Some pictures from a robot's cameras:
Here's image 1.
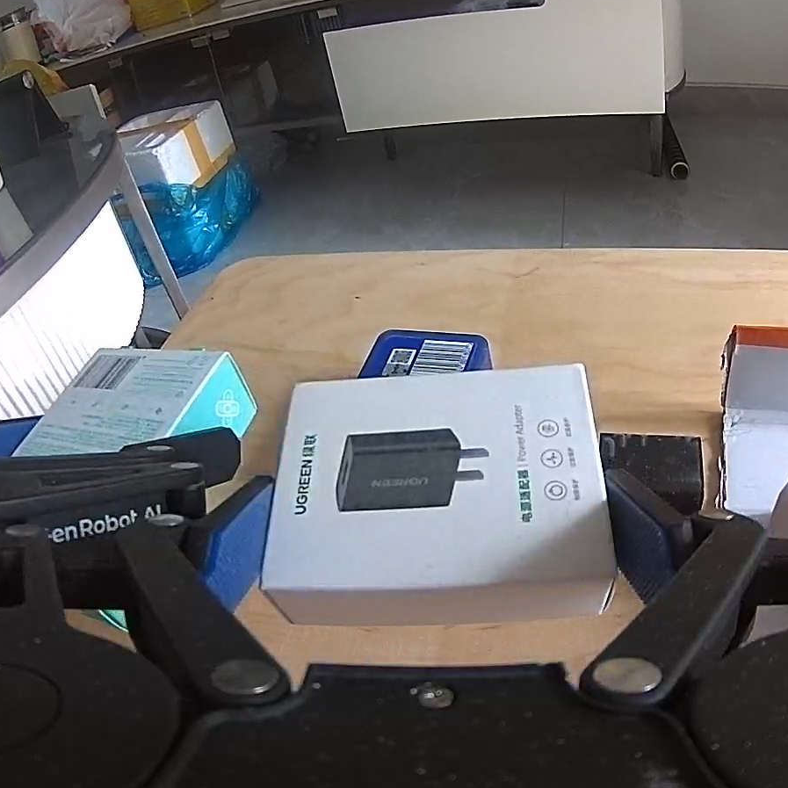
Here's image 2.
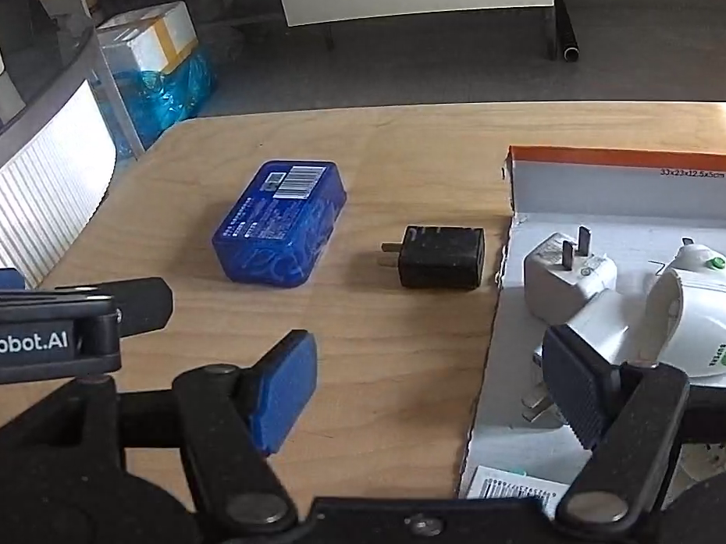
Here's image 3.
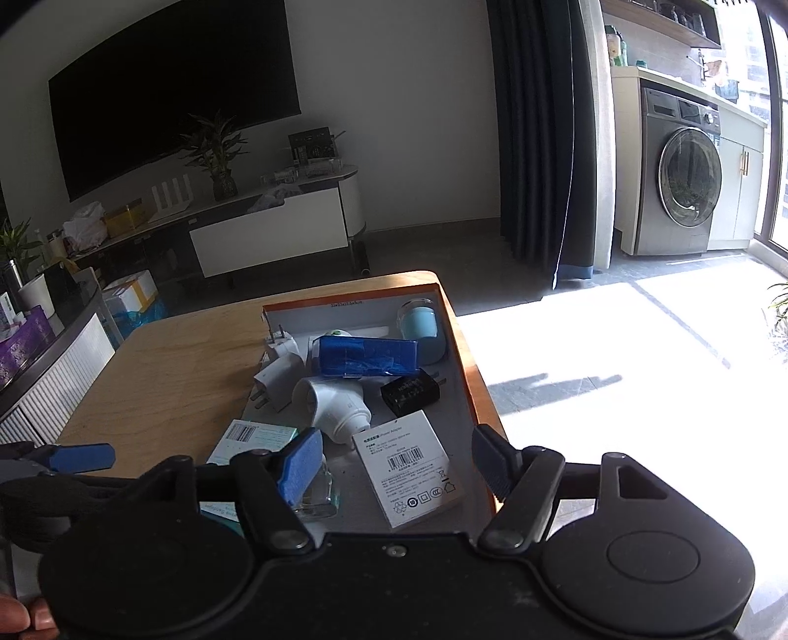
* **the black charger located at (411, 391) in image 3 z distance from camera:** 33.7 centimeters
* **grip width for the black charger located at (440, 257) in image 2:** 4.6 centimeters
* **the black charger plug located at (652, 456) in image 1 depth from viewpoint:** 24.7 centimeters
